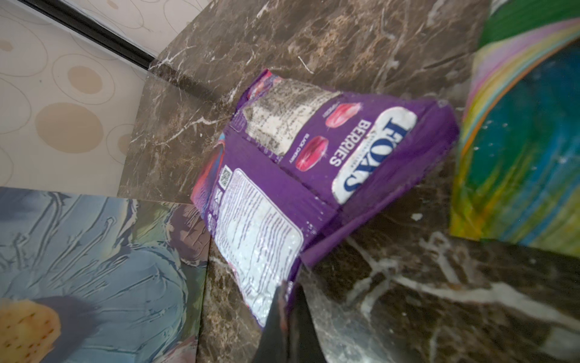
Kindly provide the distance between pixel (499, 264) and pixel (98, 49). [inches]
Around 30.0 inches.

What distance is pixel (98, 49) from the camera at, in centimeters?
Roughly 49.4 centimeters from the viewpoint.

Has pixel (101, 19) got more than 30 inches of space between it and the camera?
No.

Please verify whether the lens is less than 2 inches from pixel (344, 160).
No.

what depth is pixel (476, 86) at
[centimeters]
Around 7.9 centimeters.

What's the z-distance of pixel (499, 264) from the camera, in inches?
It's about 3.1 inches away.

